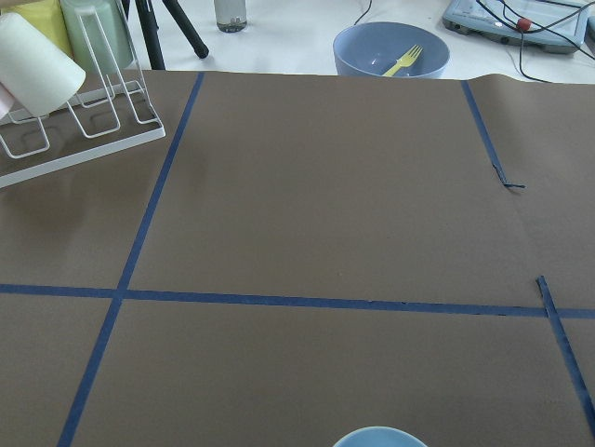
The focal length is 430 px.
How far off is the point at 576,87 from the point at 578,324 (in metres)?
0.355

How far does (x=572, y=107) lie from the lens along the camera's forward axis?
52.5cm

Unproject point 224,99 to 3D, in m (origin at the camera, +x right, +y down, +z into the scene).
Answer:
(-0.091, -0.157, 0.535)

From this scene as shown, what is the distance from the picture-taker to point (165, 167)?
18.09 inches

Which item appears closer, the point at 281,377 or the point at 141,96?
the point at 281,377

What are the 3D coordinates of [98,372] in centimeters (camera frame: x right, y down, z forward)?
(-14.9, 10.9, 32.1)

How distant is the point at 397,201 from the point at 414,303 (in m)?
0.113

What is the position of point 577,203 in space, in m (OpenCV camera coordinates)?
(0.278, -0.022, 0.428)

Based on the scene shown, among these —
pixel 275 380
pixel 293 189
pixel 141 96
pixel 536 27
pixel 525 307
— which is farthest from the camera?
pixel 536 27

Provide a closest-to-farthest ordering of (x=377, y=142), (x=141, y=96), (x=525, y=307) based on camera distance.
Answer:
1. (x=525, y=307)
2. (x=377, y=142)
3. (x=141, y=96)

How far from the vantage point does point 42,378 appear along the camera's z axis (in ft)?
1.044

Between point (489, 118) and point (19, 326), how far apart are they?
1.714 feet

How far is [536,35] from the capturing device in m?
0.880

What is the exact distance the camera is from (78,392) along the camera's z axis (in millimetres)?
312

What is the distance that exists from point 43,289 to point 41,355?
0.201 ft

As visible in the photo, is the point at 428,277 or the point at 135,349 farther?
the point at 428,277

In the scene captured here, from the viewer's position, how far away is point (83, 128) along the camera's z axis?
49.1cm

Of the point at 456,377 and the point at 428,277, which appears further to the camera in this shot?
the point at 428,277

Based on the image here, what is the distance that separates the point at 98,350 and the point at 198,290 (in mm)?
88

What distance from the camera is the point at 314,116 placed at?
1.686 feet

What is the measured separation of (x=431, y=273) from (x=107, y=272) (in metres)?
0.282

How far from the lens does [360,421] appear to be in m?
0.300

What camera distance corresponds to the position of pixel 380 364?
32.6cm
